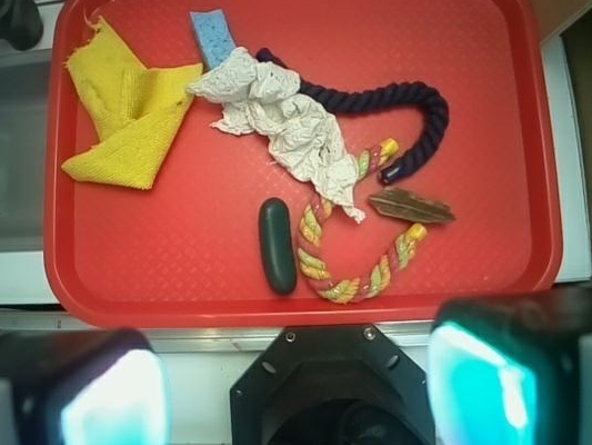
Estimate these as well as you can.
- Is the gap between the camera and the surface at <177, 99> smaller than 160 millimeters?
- no
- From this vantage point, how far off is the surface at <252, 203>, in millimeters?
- 286 millimeters
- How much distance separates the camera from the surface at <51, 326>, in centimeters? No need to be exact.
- 28 centimeters
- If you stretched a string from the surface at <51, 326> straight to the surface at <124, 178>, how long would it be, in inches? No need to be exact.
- 5 inches
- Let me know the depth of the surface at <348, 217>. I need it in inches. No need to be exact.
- 11 inches
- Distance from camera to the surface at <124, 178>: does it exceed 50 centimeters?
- no
